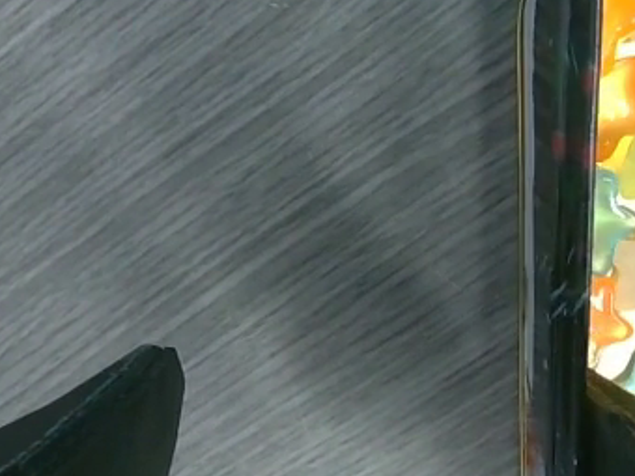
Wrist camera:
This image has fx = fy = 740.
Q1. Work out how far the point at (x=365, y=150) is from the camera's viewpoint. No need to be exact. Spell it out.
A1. six inches

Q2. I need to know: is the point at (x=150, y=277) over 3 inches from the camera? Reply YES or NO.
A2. YES

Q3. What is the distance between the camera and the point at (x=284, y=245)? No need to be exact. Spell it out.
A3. six inches

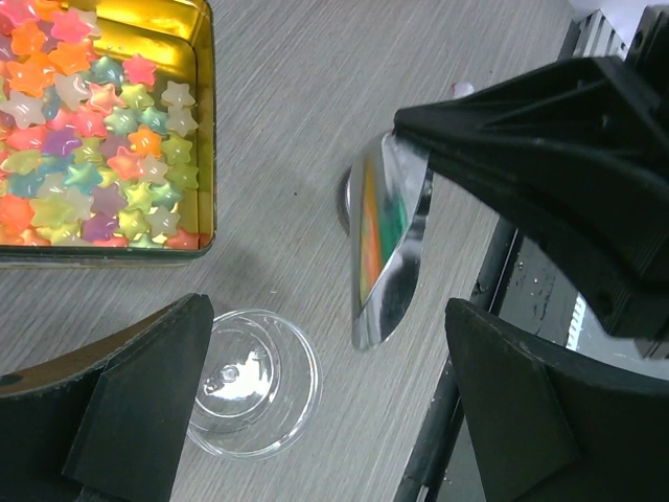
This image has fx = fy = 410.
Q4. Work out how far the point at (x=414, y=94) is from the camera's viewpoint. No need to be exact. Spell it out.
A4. sixteen inches

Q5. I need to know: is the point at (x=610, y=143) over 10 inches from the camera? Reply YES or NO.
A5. NO

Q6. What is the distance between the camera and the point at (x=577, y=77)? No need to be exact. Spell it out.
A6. six inches

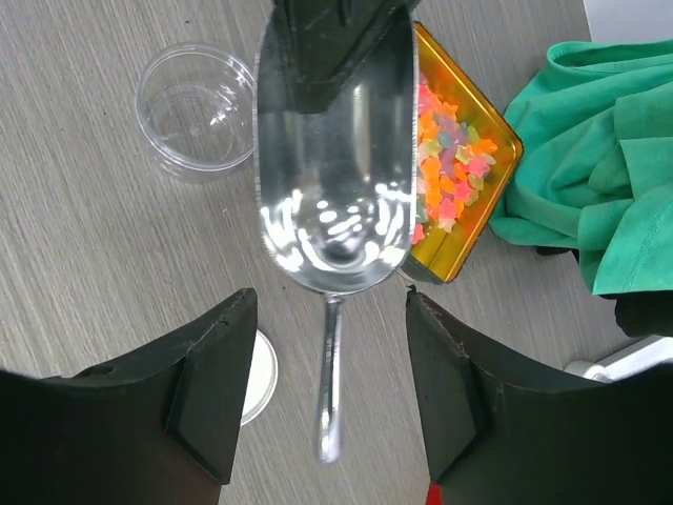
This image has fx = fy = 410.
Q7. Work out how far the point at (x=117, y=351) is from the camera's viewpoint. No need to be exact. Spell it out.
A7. twelve inches

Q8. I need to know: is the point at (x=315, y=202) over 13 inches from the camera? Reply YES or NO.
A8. NO

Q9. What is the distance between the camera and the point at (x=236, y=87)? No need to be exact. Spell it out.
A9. thirteen inches

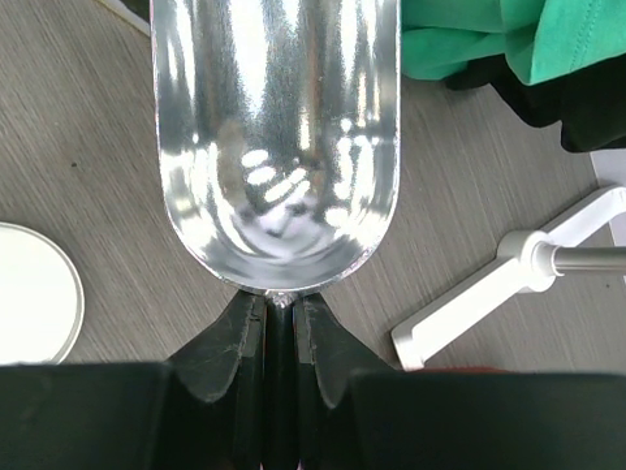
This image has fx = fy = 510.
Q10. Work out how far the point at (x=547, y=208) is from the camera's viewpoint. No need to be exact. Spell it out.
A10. twenty-one inches

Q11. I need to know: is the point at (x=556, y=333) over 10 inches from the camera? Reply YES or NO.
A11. YES

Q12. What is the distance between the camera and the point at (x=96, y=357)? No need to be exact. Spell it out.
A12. eleven inches

